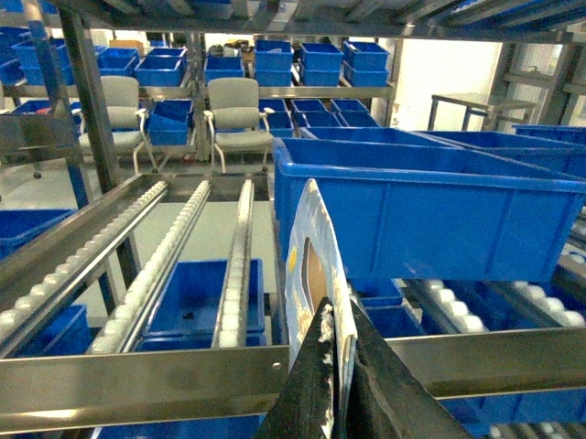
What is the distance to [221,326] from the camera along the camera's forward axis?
1.594 feet

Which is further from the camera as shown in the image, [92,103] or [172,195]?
[172,195]

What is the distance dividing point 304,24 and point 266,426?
119.5 centimetres

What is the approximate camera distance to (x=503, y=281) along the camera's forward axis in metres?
0.63

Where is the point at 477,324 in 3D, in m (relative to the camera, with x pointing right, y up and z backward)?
(0.247, -0.139, -0.519)

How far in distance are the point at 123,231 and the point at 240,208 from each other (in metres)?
0.28

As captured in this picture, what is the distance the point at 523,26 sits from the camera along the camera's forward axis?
3.826ft

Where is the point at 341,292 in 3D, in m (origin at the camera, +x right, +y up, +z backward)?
(0.009, -0.016, -0.087)

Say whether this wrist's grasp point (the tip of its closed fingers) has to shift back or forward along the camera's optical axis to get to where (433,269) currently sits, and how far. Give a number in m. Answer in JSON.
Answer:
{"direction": "forward", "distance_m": 0.478}

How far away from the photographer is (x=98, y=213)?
903 millimetres

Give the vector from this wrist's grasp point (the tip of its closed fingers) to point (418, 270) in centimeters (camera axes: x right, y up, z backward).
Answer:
(17.3, -4.7, -47.6)

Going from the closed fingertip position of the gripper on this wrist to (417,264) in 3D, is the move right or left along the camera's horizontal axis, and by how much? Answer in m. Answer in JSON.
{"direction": "right", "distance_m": 0.169}

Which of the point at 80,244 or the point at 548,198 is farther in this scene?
the point at 80,244

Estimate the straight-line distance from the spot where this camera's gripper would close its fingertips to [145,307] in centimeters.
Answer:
51.7

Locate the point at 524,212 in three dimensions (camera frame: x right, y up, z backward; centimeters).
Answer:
(33.4, 2.0, -55.3)

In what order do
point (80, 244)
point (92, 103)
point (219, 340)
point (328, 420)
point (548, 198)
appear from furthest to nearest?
point (92, 103), point (80, 244), point (548, 198), point (219, 340), point (328, 420)

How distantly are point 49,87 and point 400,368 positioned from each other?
117.1cm

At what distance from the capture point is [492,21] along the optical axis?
3.667ft

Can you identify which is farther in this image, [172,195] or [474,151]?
[172,195]

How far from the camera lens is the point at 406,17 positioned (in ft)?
3.32

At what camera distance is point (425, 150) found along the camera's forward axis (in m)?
0.86

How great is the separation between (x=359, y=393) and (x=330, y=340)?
12 millimetres

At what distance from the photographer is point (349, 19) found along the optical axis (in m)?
1.05

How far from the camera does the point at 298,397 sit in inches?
2.54

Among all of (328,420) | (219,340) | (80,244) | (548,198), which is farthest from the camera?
(80,244)

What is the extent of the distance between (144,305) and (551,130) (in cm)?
133.2

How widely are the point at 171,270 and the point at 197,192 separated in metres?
0.47
